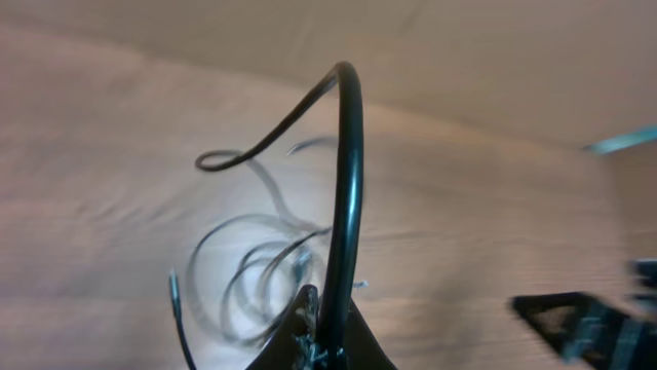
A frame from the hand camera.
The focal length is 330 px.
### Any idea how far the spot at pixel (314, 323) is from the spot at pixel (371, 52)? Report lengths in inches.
Just about 20.9 inches.

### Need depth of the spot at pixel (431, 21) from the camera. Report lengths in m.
The camera is 0.473 metres from the spot at pixel (431, 21).

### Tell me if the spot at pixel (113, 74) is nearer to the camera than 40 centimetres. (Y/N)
N

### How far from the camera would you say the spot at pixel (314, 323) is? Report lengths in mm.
Close to 74 millimetres.

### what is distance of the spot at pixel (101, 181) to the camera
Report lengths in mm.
Its depth is about 452 millimetres.

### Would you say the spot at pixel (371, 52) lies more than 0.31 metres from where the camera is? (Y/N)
Y

